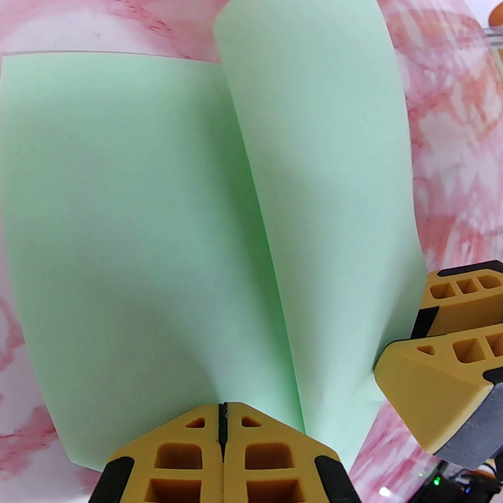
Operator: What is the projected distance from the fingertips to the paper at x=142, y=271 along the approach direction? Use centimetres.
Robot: Still 0.6 cm.
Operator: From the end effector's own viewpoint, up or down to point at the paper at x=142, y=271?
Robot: Move up in the image.
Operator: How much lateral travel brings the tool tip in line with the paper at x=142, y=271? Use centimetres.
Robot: 1.3 cm left, more or less.
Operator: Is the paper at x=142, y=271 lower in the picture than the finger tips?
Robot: No.
